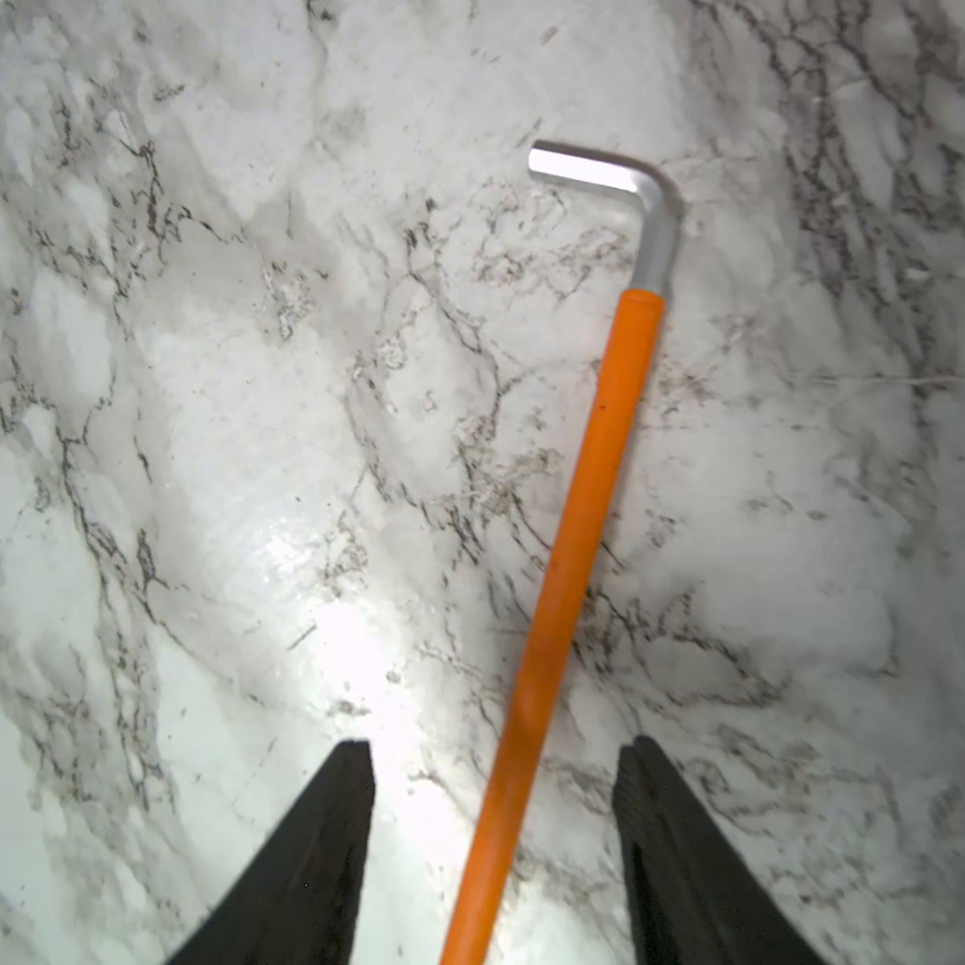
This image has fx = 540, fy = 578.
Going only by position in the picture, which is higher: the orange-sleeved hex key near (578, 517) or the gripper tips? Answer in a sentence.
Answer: The orange-sleeved hex key near (578, 517) is higher in the picture.
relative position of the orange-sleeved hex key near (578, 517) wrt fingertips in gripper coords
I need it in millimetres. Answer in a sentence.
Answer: Go 18 millimeters to the right, 21 millimeters up and 49 millimeters forward.
